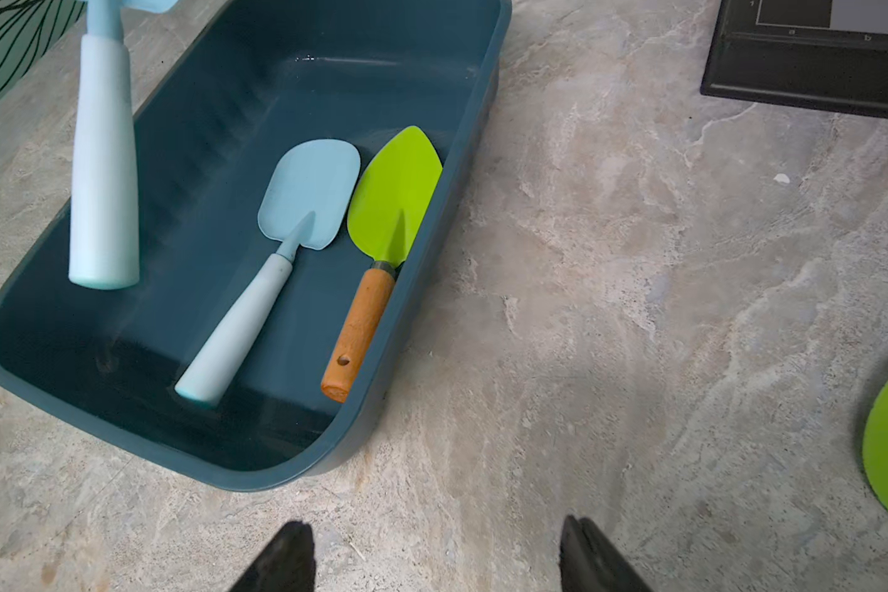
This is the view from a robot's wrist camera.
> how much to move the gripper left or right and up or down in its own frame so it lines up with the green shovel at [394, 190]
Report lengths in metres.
Left by 0.023m, then up by 0.021m.
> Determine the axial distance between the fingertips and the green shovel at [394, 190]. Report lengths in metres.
0.238m.
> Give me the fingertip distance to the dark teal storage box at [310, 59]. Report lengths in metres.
0.418m.
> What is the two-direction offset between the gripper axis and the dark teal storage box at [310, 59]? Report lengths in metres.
Left by 0.111m, then up by 0.102m.
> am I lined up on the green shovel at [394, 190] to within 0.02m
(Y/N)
N.
